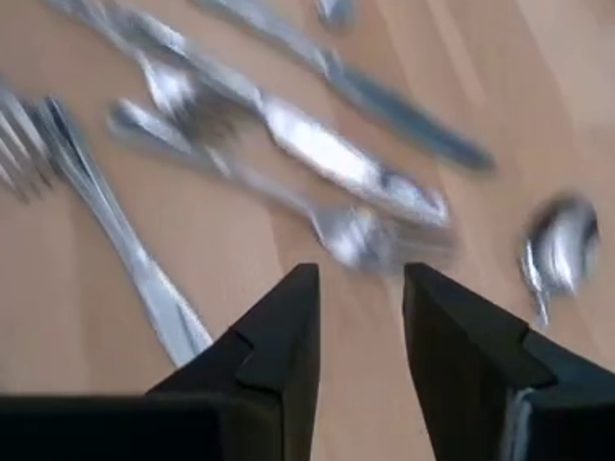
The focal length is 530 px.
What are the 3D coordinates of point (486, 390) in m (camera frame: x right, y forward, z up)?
(0.023, 0.068, -0.020)

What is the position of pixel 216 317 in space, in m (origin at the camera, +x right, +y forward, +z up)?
(-0.042, 0.244, -0.040)

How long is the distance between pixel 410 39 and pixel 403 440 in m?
0.222

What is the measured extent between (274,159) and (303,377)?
0.674ft

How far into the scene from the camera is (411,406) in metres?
0.240

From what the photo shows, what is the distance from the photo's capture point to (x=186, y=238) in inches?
10.06

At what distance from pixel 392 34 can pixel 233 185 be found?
13.8 cm

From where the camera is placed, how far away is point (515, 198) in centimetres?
28.3

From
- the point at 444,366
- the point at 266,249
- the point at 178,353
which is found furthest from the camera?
the point at 266,249

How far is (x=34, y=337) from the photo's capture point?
23.3 centimetres

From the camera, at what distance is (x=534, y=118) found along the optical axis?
30.2cm

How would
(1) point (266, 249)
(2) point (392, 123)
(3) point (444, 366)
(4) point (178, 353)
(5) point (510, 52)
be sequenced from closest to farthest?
(3) point (444, 366)
(4) point (178, 353)
(1) point (266, 249)
(2) point (392, 123)
(5) point (510, 52)

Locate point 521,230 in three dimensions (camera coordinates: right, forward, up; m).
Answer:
(0.112, 0.276, 0.000)

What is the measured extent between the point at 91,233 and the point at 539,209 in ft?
0.754

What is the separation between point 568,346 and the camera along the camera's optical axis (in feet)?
0.845

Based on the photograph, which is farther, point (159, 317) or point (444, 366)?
point (159, 317)

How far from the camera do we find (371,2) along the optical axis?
1.048 feet

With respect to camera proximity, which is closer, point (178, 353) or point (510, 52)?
point (178, 353)

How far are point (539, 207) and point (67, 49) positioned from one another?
27.1 centimetres

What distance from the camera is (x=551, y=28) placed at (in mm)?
328

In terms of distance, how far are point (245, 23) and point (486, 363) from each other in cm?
27.8

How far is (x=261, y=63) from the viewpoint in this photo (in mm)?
294

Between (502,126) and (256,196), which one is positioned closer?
(256,196)
